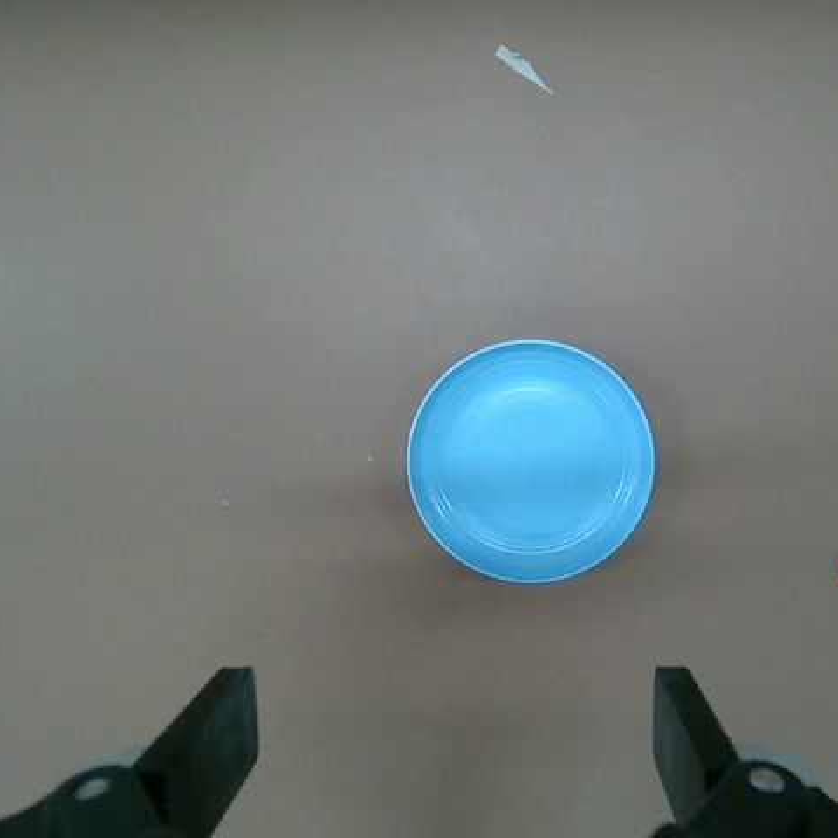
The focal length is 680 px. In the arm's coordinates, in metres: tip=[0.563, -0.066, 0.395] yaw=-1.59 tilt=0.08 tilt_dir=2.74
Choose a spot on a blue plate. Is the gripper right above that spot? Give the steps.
Blue plate: pixel (531, 440)
Going straight down, the gripper lands at: (501, 424)
Offset right in the image ≈ 0.024 m
Offset up in the image ≈ -0.014 m
Image right, in the arm's axes = (cos(yaw), sin(yaw)) = (cos(-1.59), sin(-1.59)) = (-0.019, -1.000)
Image up, in the arm's axes = (-sin(yaw), cos(yaw)) = (1.000, -0.019)
Move = offset right × image right + offset up × image up = 0.024 × (-0.019, -1.000) + (-0.014) × (1.000, -0.019) = (-0.014, -0.024) m
New position = tip + move = (0.563, -0.066) + (-0.014, -0.024) = (0.549, -0.090) m
Distance to move = √((-0.014)² + (-0.024)²) = 0.028 m
Lined up (within 0.02 m)? 0.028 ≥ 0.02, so no
